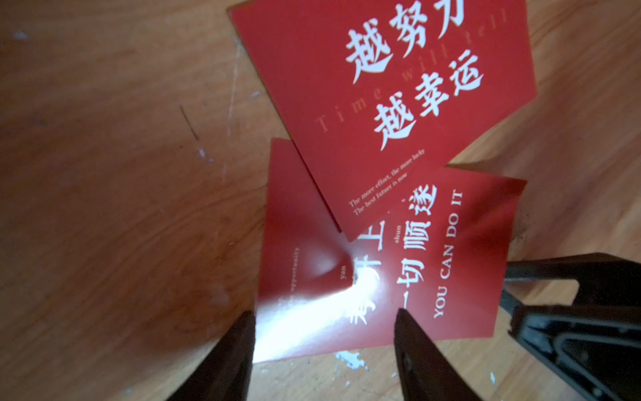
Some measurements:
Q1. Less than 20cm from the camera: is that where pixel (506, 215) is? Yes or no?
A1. Yes

